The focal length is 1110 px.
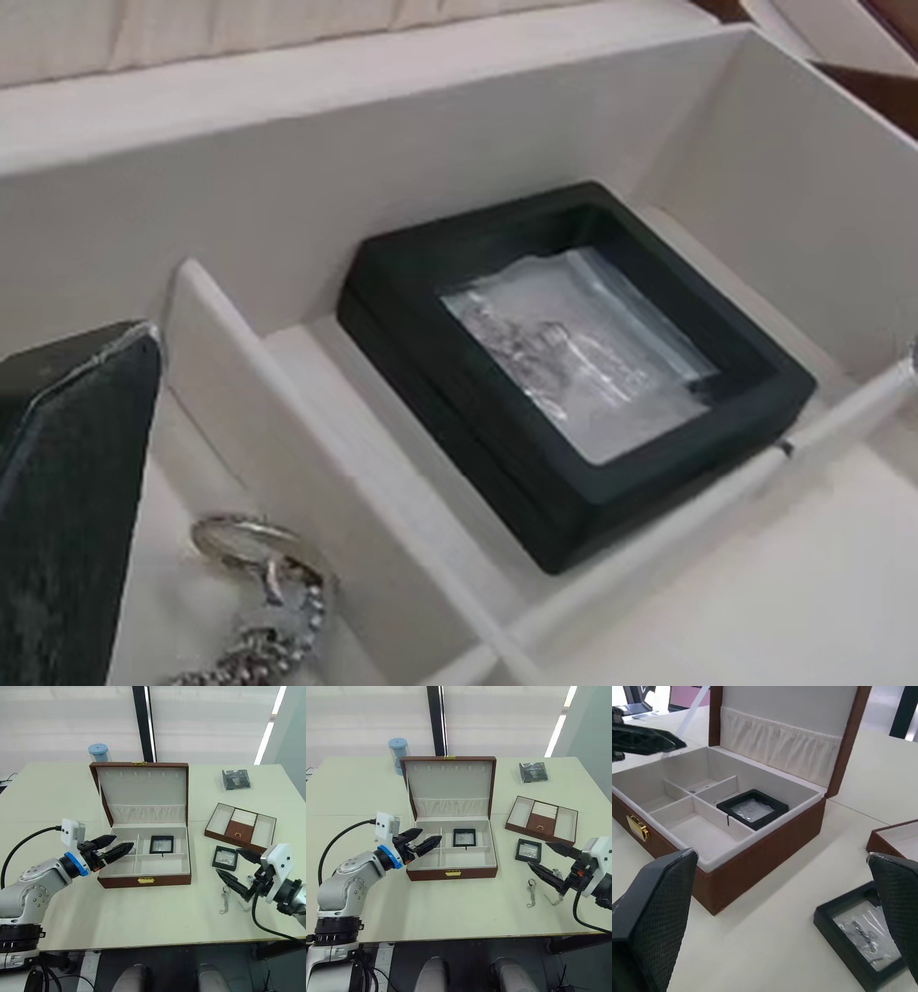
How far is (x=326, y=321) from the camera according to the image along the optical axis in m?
0.208

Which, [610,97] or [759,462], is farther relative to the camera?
[610,97]

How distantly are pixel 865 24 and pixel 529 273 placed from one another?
0.689 feet

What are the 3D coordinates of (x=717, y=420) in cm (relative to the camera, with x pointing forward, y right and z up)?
(20.5, 4.7, -1.4)

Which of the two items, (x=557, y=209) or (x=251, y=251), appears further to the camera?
(x=557, y=209)

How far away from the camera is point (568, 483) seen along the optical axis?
7.20 inches

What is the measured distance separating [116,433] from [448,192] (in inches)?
4.98

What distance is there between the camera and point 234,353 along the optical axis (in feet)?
0.556

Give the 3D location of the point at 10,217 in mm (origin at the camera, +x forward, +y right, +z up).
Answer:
(146, -60, 17)

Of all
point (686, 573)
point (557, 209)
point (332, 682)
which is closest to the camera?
point (332, 682)

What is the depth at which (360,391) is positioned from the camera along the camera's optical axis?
20.2cm

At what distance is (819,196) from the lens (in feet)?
0.816

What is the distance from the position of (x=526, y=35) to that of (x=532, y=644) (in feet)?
0.420

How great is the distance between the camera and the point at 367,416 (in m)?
0.199

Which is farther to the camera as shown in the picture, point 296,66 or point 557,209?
point 557,209

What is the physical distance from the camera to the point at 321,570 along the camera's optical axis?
16.7 cm

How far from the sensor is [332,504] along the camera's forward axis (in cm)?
16.2

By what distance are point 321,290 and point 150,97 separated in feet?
0.160

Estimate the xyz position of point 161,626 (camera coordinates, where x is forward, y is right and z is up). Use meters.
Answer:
(0.161, -0.043, -0.040)

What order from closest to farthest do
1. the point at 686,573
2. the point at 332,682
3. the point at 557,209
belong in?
1. the point at 332,682
2. the point at 686,573
3. the point at 557,209

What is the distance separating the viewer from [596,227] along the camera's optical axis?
239 millimetres

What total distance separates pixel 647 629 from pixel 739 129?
0.125 metres

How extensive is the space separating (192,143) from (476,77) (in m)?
0.057
